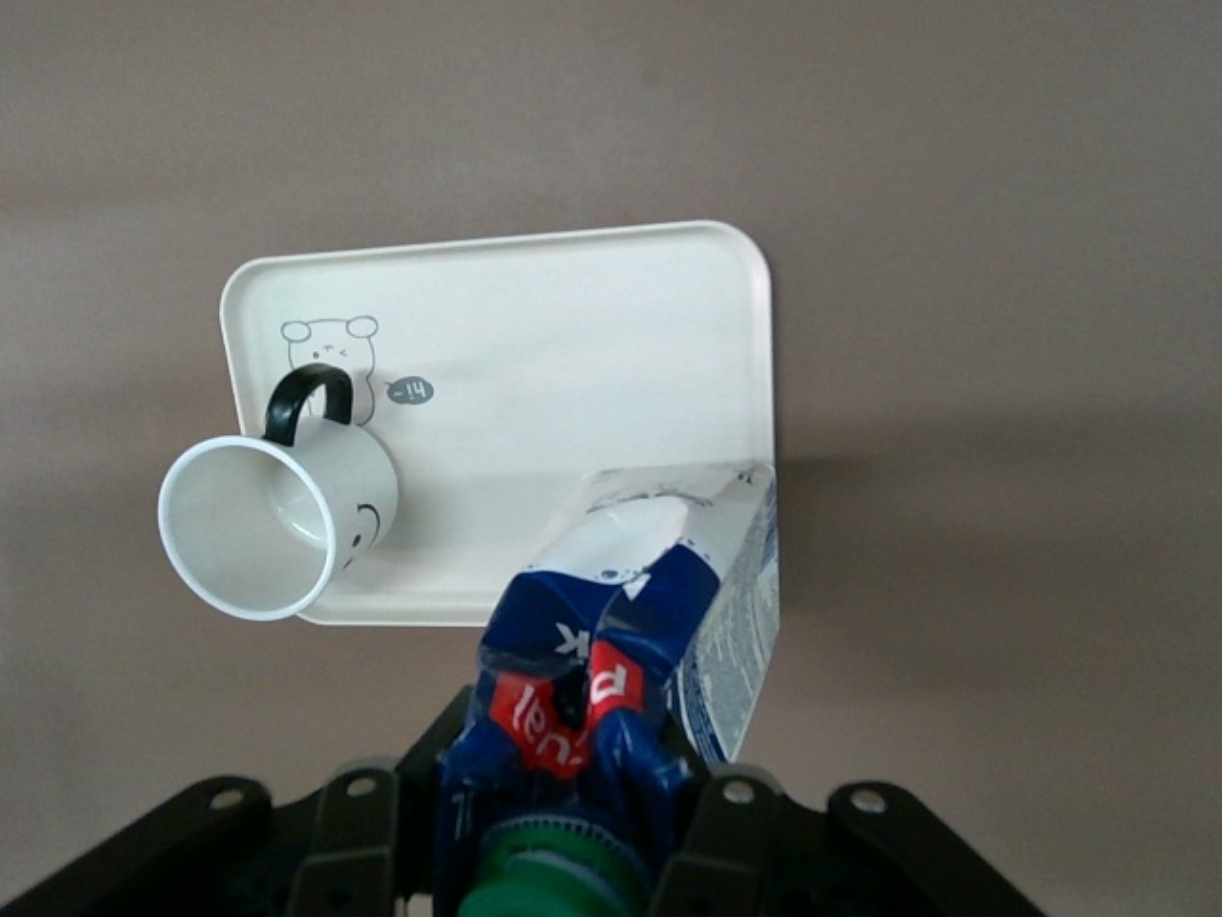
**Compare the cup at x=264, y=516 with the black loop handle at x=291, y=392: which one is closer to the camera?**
That would be the black loop handle.

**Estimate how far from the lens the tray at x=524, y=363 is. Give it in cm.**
Somewhere near 40.8 centimeters.

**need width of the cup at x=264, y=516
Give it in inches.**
3.2 inches, roughly.

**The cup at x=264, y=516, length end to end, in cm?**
I make the cup at x=264, y=516 about 11.9 centimeters.

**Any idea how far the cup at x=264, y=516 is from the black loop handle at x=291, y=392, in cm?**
10.8 centimeters

